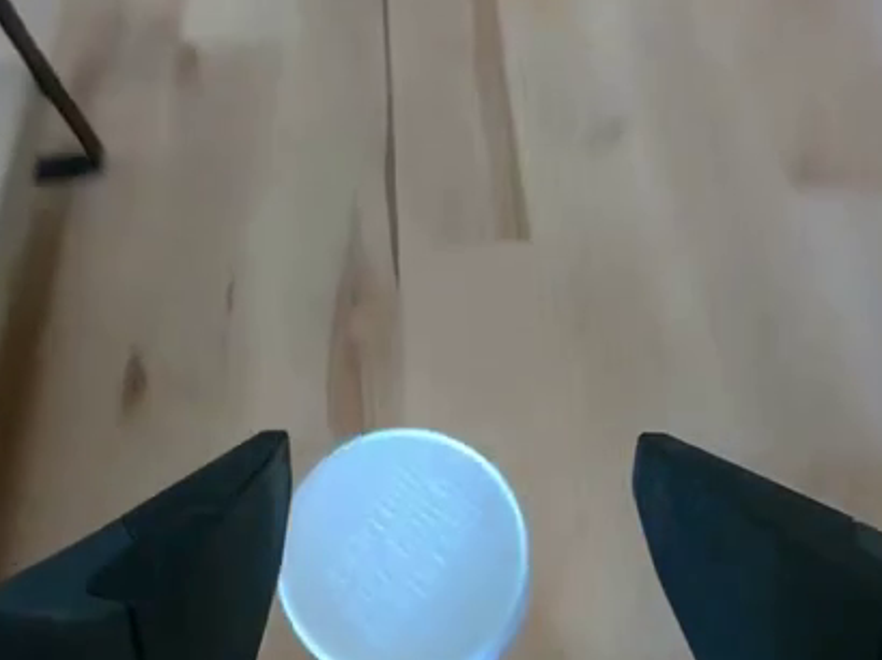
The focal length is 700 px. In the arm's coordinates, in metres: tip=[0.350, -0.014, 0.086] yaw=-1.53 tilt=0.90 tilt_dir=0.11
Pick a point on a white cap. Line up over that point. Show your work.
White cap: pixel (407, 540)
Where the gripper would land: (468, 519)
Gap right in the image ≈ -0.012 m
Gap up in the image ≈ -0.004 m
Image right, in the arm's axes = (cos(yaw), sin(yaw)) = (cos(-1.53), sin(-1.53)) = (0.041, -0.999)
Image up, in the arm's axes = (-sin(yaw), cos(yaw)) = (0.999, 0.041)
Move = gap right × image right + gap up × image up = -0.012 × (0.041, -0.999) + (-0.004) × (0.999, 0.041) = (-0.004, 0.012) m
Goal = tip + move = (0.350, -0.014) + (-0.004, 0.012) = (0.346, -0.002) m
Length of the move = √((-0.004)² + 0.012²) = 0.013 m
Lined up already (within 0.02 m)? 0.013 < 0.02, so yes
